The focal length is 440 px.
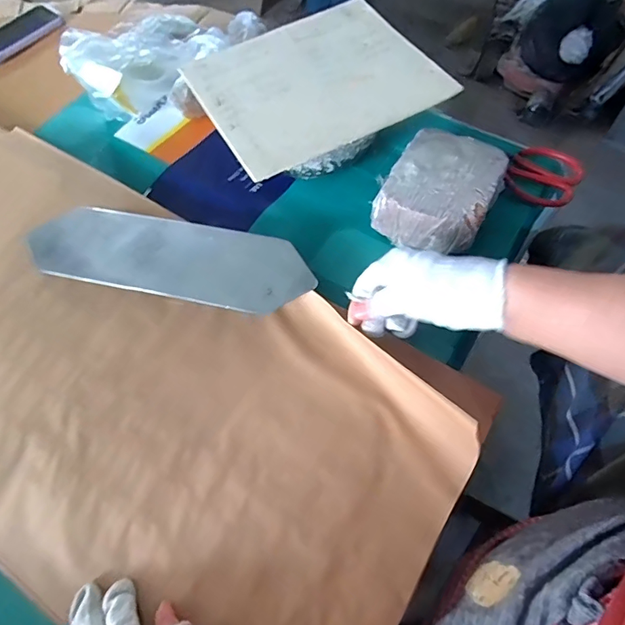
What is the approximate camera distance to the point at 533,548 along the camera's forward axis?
0.345 meters

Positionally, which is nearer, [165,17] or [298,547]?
[298,547]

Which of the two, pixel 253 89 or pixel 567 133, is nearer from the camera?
pixel 253 89

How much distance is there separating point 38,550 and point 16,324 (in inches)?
9.14

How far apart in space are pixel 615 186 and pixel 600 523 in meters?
1.359

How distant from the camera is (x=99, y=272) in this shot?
0.486 m

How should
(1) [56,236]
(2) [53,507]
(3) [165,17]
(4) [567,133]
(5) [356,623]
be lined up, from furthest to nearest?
(4) [567,133]
(3) [165,17]
(1) [56,236]
(2) [53,507]
(5) [356,623]

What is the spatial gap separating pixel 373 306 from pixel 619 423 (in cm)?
24.6

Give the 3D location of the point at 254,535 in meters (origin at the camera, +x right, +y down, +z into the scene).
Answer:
(-0.049, 0.189, 0.374)

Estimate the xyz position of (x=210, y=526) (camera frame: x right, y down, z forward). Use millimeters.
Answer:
(-87, 183, 378)

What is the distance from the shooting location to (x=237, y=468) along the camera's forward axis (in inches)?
15.86

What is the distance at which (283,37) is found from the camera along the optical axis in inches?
24.03

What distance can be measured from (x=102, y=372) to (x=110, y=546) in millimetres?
161

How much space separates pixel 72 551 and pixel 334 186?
1.575 feet

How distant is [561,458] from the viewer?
0.440 metres

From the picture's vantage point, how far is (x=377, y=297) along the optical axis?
404mm

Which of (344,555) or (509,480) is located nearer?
(344,555)

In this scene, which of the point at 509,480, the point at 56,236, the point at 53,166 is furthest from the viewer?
the point at 509,480

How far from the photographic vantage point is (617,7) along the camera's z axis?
1.511 meters

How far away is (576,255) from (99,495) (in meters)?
0.538

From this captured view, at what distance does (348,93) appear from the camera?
1.815 feet

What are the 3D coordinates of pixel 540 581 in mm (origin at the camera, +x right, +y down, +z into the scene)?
(158, 187, 304)

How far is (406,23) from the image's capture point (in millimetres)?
1752
